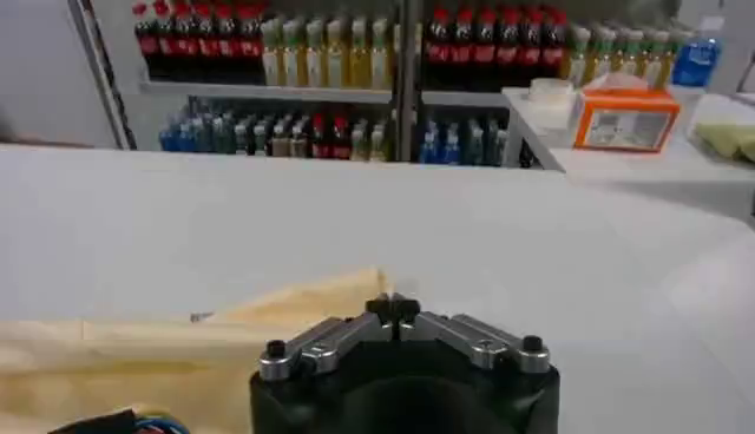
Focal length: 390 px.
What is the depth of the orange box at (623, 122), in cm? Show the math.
Real size ≈ 10.2 cm
Opposite edges: (622, 149), (625, 89)
Size in the image = sqrt((625 - 622)^2 + (149 - 89)^2) = 60 px
Distance from the camera = focal length * real size / size in the image = 390 * 10.2 / 60 = 66.3 cm
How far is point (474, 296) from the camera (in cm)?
36.4
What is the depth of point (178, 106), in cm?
162.7
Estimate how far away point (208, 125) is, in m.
1.416
